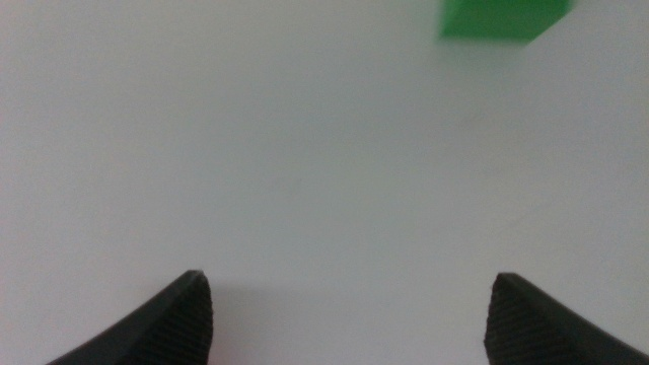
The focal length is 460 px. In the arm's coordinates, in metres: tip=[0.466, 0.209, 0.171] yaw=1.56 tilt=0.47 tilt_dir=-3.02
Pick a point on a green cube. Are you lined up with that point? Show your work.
Green cube: pixel (504, 21)
Where the gripper would land: (352, 269)
Error right in the picture ≈ 0.080 m
Error up in the picture ≈ 0.129 m
Picture right, in the arm's axes = (cos(yaw), sin(yaw)) = (cos(1.56), sin(1.56)) = (0.011, 1.000)
Picture up, in the arm's axes = (-sin(yaw), cos(yaw)) = (-1.000, 0.011)
Move = error right × picture right + error up × picture up = 0.080 × (0.011, 1.000) + 0.129 × (-1.000, 0.011) = (-0.128, 0.081) m
Goal = tip + move = (0.466, 0.209) + (-0.128, 0.081) = (0.338, 0.290) m
Length of the move = √((-0.128)² + 0.081²) = 0.151 m
Lined up (within 0.02 m)? 0.151 ≥ 0.02, so no
